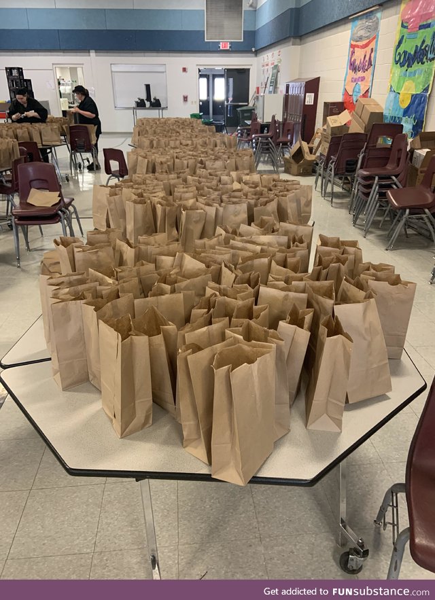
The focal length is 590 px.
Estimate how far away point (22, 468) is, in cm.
229.8
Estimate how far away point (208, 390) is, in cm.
149.4
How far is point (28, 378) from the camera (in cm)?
180.7
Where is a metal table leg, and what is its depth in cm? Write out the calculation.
Location: (344, 528)
Endpoints: (340, 463), (355, 574)
Apparent size = √((355 - 340)² + (574 - 463)²) = 112 px
Actual size ≈ 35.9 cm
Distance from the camera = focal length · actual size / apparent size = 590 · 35.9 / 112 = 189.1 cm
